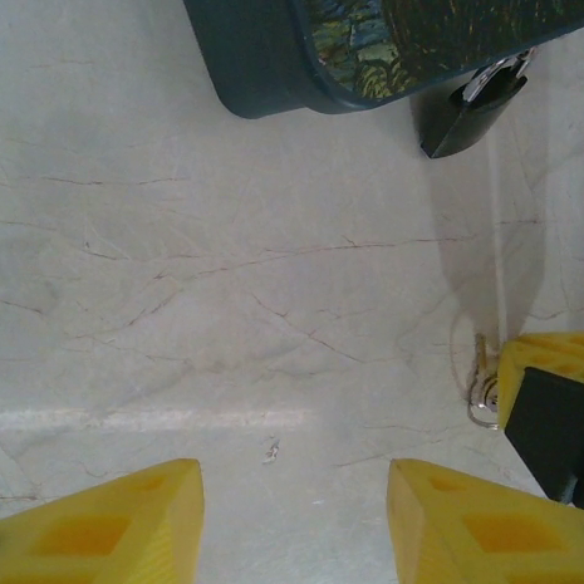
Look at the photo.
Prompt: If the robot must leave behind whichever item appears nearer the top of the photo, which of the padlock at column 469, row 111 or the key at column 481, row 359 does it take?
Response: The key

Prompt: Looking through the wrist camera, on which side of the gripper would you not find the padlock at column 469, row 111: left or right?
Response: Left

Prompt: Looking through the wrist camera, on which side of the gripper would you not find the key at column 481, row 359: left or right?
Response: Left

